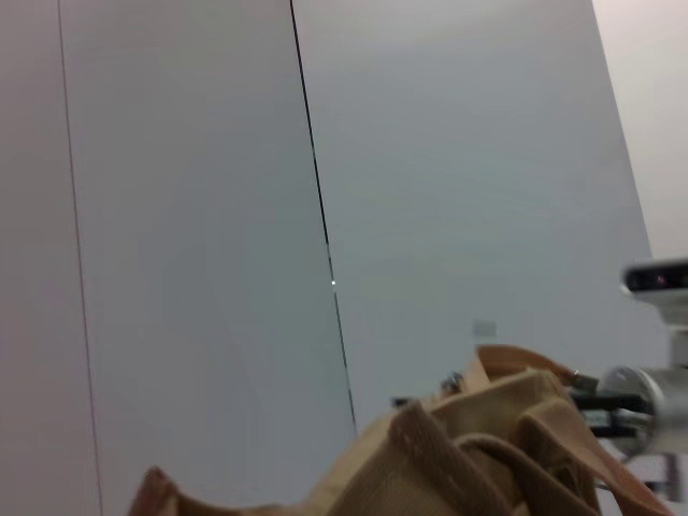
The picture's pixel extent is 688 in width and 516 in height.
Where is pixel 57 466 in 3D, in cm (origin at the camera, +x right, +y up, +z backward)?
(-23.8, -17.5, -56.4)

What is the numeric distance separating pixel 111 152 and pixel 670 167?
122.5 cm

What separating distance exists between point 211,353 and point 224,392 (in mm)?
48

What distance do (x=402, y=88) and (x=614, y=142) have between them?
1.004 ft

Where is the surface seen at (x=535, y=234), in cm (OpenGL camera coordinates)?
(26.0, 3.4, -86.0)

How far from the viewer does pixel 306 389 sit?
34.39 inches

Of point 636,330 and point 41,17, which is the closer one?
point 41,17

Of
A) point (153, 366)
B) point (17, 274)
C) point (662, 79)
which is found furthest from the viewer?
point (662, 79)

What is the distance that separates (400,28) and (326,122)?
0.576 ft

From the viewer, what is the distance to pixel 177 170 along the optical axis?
0.776m

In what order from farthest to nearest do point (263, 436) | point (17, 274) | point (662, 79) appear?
point (662, 79), point (263, 436), point (17, 274)

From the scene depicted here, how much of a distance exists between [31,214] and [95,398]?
6.99 inches

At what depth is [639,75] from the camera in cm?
144.6

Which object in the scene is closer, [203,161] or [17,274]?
[17,274]

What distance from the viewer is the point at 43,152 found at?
0.625 m

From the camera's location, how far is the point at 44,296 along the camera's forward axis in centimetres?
59.0

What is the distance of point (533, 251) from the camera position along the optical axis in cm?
85.9

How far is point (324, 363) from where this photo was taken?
92.1 cm

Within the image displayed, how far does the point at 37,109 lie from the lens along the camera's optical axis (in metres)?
0.630

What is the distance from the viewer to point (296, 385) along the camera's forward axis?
2.817ft

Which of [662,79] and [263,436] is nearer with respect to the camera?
[263,436]

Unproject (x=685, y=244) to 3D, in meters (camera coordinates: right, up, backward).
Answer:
(0.785, 0.037, -1.490)

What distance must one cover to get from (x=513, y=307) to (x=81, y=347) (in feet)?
1.752
